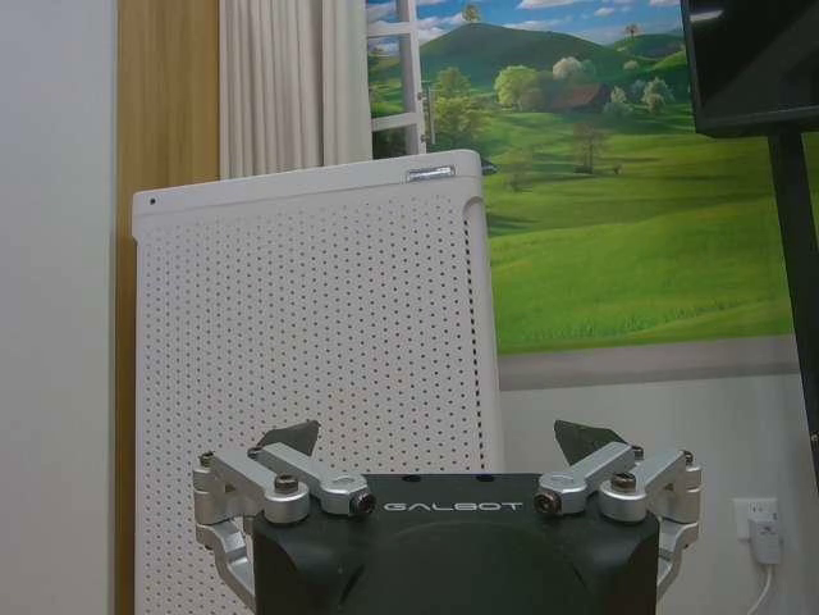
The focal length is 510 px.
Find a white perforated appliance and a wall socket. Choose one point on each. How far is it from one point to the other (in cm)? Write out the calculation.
White perforated appliance: at (323, 295), depth ≈ 72.4 cm
Wall socket: at (760, 509), depth ≈ 105.4 cm
Offset in the image plane ≈ 96.9 cm
Depth offset = 105.4 - 72.4 = 33.0 cm
Total distance = √(offset in the image plane² + depth offset²) = √(96.9² + 33.0²) = 102.4 cm
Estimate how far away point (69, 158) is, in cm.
84.2
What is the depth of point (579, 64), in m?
1.205
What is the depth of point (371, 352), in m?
0.703
